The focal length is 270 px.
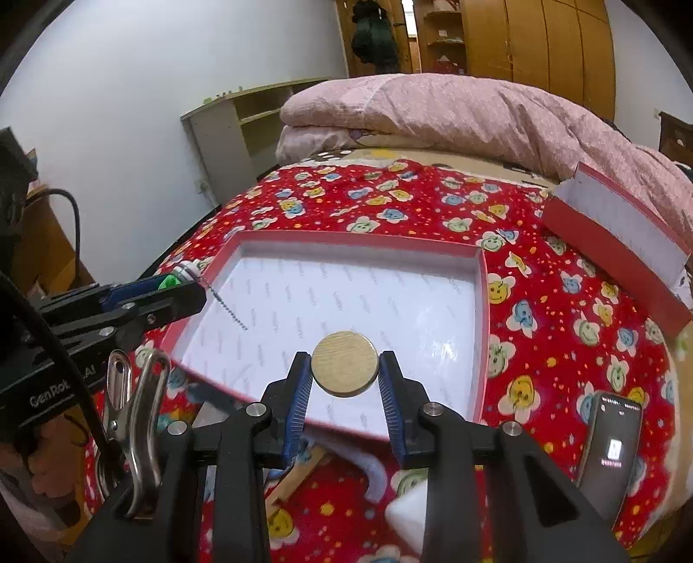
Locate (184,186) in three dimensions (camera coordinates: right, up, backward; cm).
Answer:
(-92.3, 59.6, -121.9)

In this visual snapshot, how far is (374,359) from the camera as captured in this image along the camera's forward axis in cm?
11.5

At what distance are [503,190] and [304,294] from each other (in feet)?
1.266

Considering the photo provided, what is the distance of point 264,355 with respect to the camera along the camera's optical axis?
0.750 feet

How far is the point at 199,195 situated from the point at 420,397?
1.655 m

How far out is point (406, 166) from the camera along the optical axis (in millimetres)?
454

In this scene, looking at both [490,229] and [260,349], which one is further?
[490,229]

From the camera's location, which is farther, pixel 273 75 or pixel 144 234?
pixel 273 75

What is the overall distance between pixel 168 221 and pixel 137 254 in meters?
0.262

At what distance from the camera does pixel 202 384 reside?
197mm

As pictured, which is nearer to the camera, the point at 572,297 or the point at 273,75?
the point at 572,297

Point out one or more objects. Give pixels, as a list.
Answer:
- phone [611,451]

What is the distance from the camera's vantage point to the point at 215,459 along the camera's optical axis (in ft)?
0.206

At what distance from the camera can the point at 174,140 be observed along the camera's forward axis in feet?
3.452

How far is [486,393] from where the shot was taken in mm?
177

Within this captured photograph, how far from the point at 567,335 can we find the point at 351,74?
142.46 inches

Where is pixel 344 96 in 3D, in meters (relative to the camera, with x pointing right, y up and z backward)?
(-0.007, 0.559, -0.618)

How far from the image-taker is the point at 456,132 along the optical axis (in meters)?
0.524
